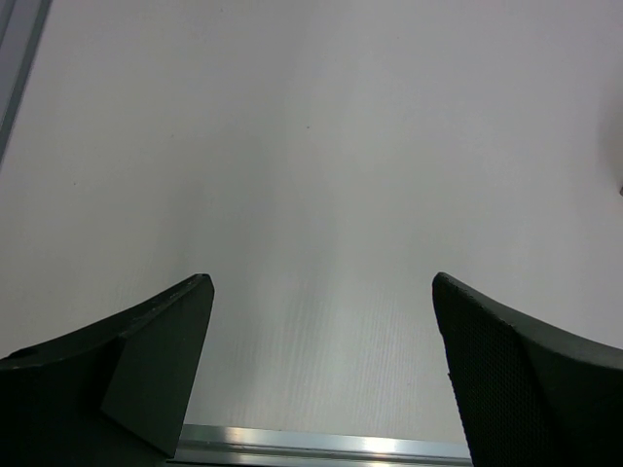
> Tell me how far into the scene the spot at <428, 195> sits, measured from the camera. Round it.
42 cm
> What's the distance to the spot at <378, 144> from the camera position? Round it.
41 cm
> Depth of the spot at <412, 117> from the viewer? Round it.
43 cm
> What's the z-distance of the spot at <216, 331> from the camera? Round it.
35 cm
